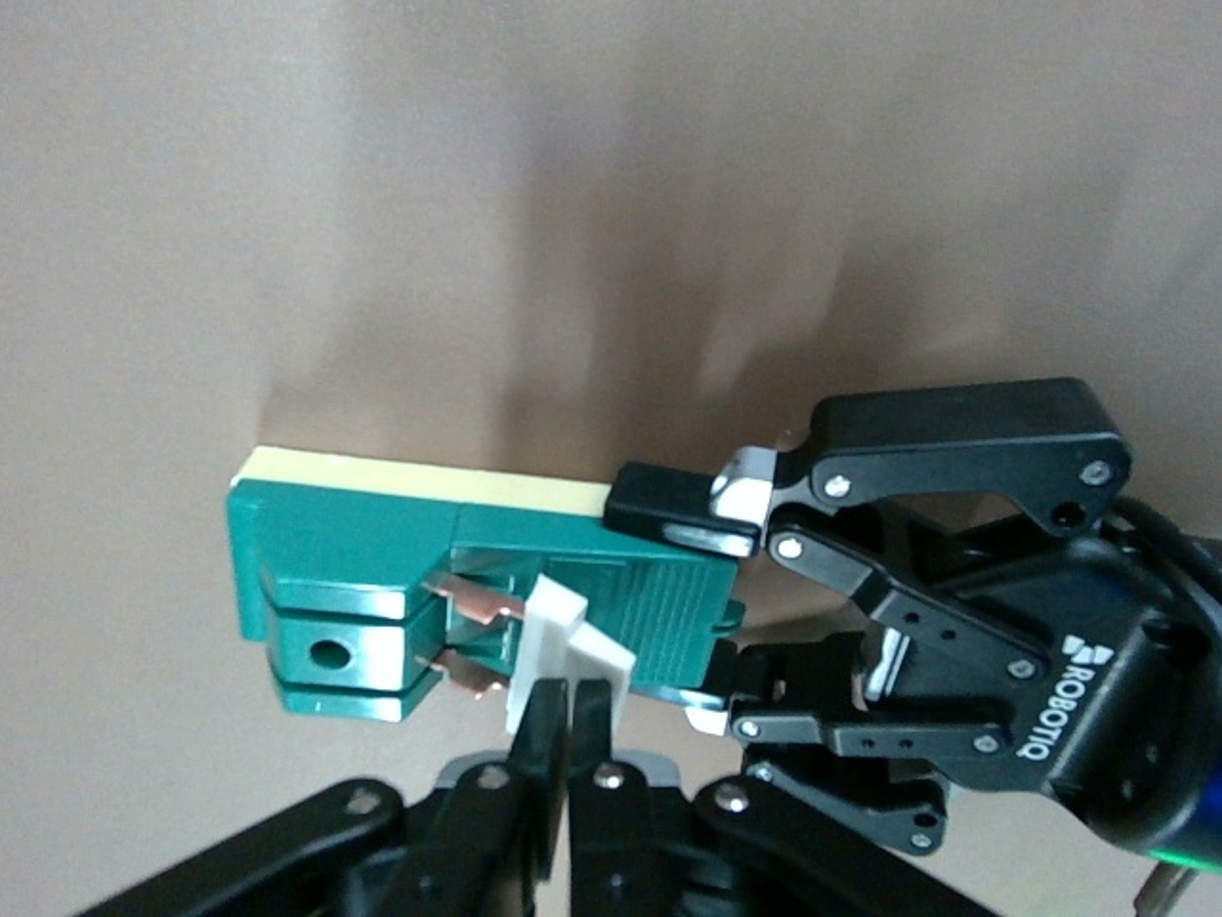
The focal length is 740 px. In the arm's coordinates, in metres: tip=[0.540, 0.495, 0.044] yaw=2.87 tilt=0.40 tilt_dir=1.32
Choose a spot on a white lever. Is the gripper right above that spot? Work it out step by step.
White lever: at (569, 639)
Spot straight below the gripper: (573, 583)
Offset right in the picture: about 0.002 m
Offset up in the picture: about 0.024 m (as if seen from straight overhead; perspective puts the point's pixel below the landing spot)
Picture right, in the arm's axes = (cos(yaw), sin(yaw)) = (cos(2.87), sin(2.87)) = (-0.963, 0.268)
Picture up, in the arm's axes = (-sin(yaw), cos(yaw)) = (-0.268, -0.963)
Move = offset right * picture right + offset up * picture up = 0.002 * (-0.963, 0.268) + 0.024 * (-0.268, -0.963) = (-0.008, -0.023) m
New position = tip + move = (0.540, 0.495) + (-0.008, -0.023) = (0.532, 0.472) m
Length of the move = sqrt((-0.008)^2 + (-0.023)^2) = 0.024 m
Lined up (within 0.02 m)? 0.024 >= 0.02, so no
